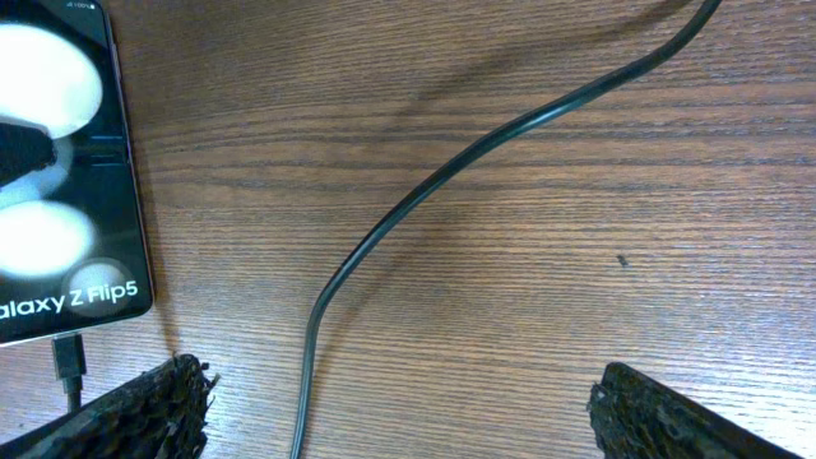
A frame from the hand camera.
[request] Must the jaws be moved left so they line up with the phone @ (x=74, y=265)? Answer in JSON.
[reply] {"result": true}
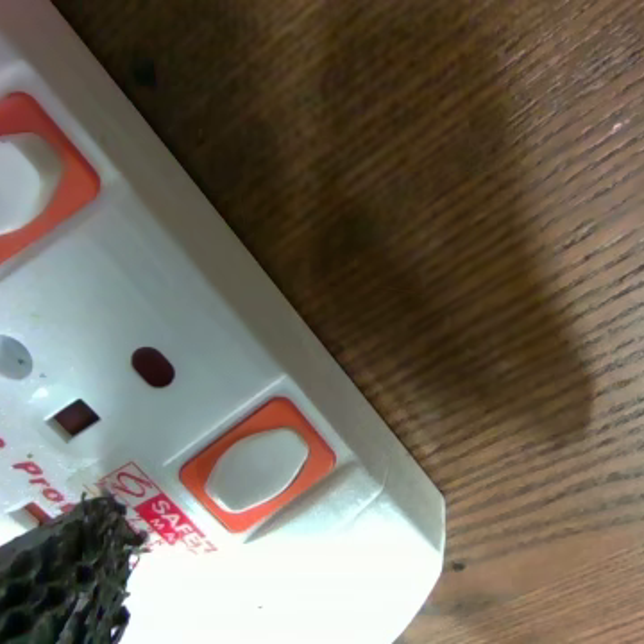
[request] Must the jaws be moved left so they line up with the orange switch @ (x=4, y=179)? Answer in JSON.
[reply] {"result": true}
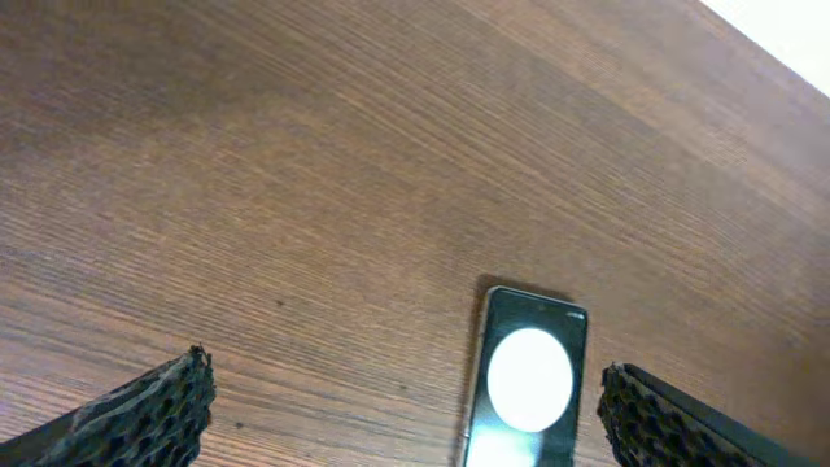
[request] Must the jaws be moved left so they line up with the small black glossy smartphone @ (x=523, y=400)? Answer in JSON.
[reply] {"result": false}
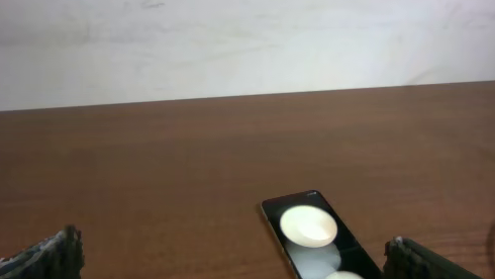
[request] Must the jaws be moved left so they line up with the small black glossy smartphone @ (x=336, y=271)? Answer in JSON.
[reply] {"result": false}
